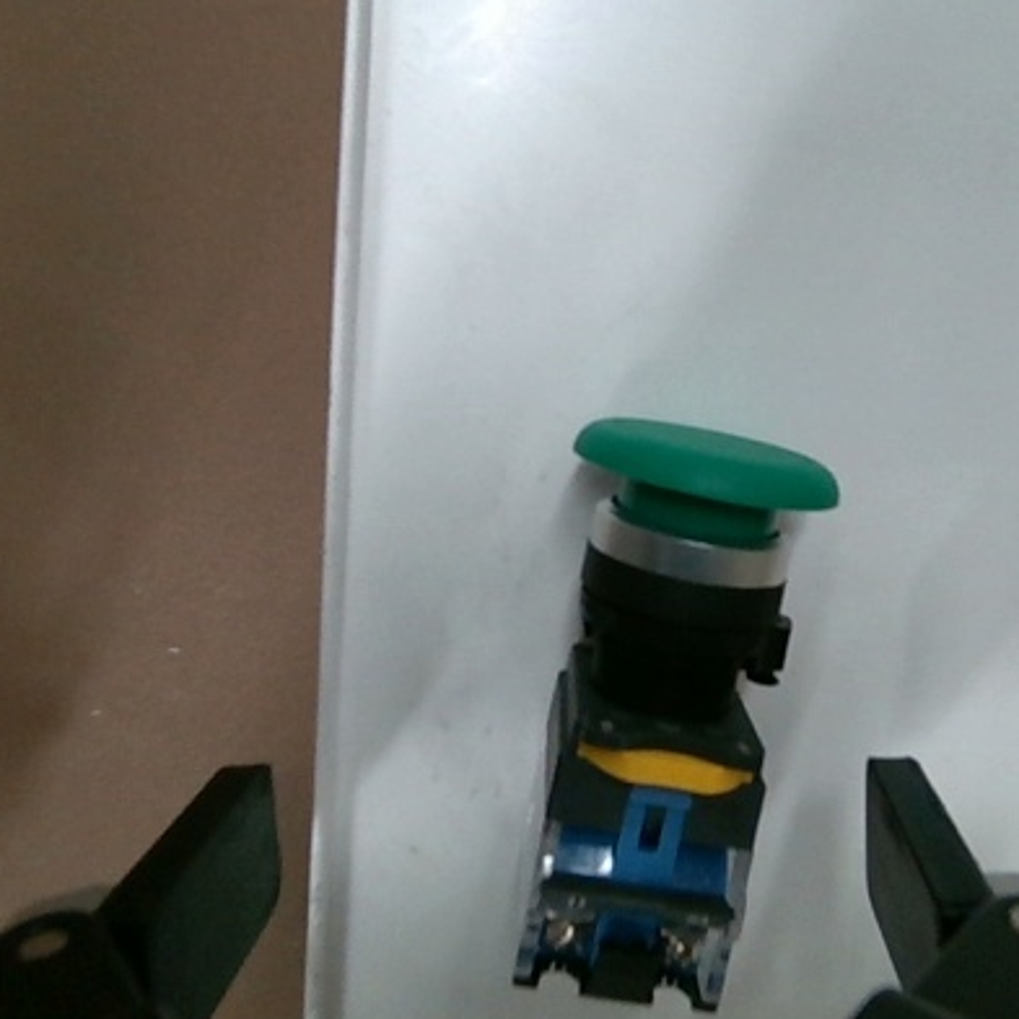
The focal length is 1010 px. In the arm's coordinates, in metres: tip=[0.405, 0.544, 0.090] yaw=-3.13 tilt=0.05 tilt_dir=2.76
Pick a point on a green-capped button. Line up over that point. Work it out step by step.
Green-capped button: at (680, 683)
Going straight down, the gripper lands at: (570, 779)
Gap right in the image ≈ 0.017 m
Gap up in the image ≈ 0.024 m
Image right, in the arm's axes = (cos(yaw), sin(yaw)) = (cos(-3.13), sin(-3.13)) = (-1.000, -0.012)
Image up, in the arm's axes = (-sin(yaw), cos(yaw)) = (0.012, -1.000)
Move = gap right × image right + gap up × image up = 0.017 × (-1.000, -0.012) + 0.024 × (0.012, -1.000) = (-0.017, -0.024) m
Goal = tip + move = (0.405, 0.544) + (-0.017, -0.024) = (0.388, 0.520) m
Distance to move = √((-0.017)² + (-0.024)²) = 0.029 m
Already lined up (within 0.02 m)? 0.029 ≥ 0.02, so no
